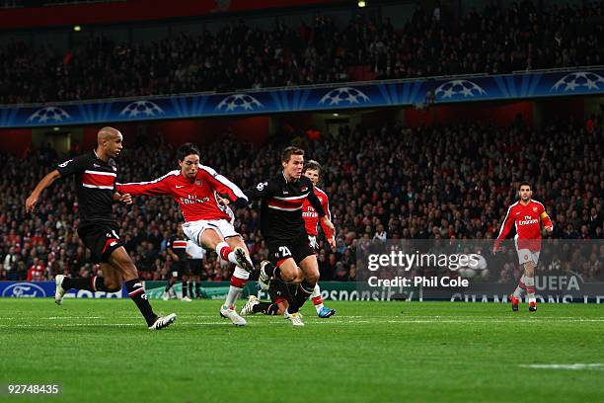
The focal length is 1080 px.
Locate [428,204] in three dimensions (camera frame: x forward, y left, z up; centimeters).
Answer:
(3406, -400, -11)

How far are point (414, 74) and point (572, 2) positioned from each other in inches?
301

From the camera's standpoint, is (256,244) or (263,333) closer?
(263,333)

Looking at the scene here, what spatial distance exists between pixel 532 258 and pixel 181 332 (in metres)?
11.4

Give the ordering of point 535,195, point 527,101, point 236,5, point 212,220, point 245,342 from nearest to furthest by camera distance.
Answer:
1. point 245,342
2. point 212,220
3. point 535,195
4. point 527,101
5. point 236,5

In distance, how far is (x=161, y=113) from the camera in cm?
4388

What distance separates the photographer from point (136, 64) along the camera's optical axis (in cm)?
4659

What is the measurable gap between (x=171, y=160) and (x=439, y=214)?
15.9m

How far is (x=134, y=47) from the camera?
4816cm

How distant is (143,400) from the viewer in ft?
23.5

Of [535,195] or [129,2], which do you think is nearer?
[535,195]

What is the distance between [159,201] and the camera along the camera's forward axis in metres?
41.4

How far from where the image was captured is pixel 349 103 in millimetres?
39969

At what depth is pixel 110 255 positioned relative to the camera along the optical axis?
1381cm

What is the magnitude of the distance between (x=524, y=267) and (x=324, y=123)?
24.0 meters

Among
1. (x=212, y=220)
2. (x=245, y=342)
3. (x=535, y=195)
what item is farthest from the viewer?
(x=535, y=195)

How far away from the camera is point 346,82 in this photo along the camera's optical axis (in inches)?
1575

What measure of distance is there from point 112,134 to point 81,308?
10733mm

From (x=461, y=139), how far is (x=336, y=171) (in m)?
4.60

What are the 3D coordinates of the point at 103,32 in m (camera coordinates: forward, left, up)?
(52.12, 9.60, 8.17)

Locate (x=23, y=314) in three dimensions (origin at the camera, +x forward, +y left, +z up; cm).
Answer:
(2009, 519, -210)

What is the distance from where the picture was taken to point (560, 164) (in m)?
34.1

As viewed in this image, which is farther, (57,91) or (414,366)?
(57,91)
